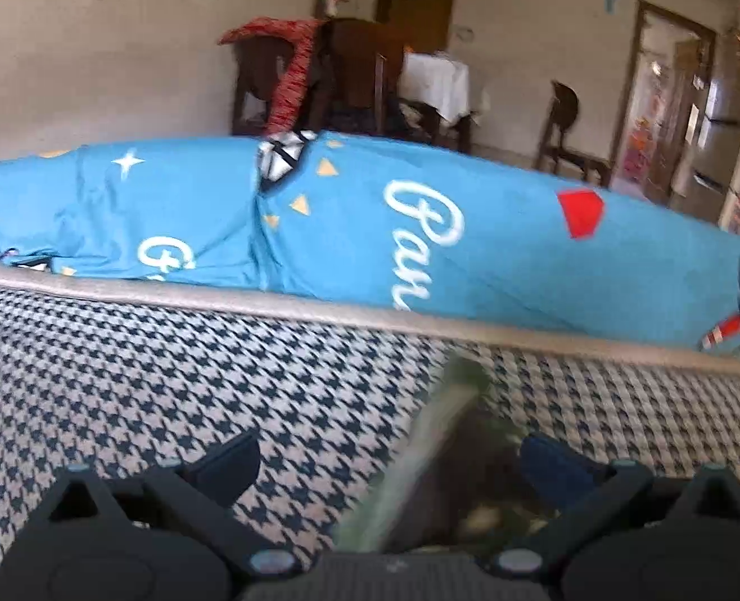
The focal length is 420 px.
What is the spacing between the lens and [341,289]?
438 millimetres

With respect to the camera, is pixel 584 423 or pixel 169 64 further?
pixel 169 64

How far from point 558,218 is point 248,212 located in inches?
12.75

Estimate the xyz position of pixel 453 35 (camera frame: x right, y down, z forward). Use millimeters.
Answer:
(745, -2573, 3384)

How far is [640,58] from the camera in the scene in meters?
2.778

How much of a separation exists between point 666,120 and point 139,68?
4067 millimetres

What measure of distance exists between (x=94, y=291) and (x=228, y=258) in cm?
18.6

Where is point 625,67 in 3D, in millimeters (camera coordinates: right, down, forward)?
(2252, -2207, 2869)

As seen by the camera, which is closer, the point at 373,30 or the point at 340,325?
the point at 340,325

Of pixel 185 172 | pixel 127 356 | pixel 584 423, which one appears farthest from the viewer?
pixel 185 172

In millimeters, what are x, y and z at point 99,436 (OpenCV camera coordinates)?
(-224, 104, 278)

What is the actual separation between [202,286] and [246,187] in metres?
0.120

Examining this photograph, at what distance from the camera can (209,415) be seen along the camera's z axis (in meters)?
0.309

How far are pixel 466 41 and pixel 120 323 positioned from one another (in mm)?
4053

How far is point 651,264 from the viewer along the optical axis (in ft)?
1.312

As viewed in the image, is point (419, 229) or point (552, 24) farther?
point (552, 24)

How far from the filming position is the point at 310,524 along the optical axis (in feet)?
0.795

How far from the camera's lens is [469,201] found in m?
0.409

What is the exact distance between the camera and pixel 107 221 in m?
0.443

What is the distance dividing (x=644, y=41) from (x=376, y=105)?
3.317 meters

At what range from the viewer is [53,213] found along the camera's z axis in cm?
44.5

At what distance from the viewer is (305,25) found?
1.246 m

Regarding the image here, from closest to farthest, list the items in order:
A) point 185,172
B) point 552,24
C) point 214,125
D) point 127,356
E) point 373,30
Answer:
point 127,356, point 185,172, point 373,30, point 214,125, point 552,24
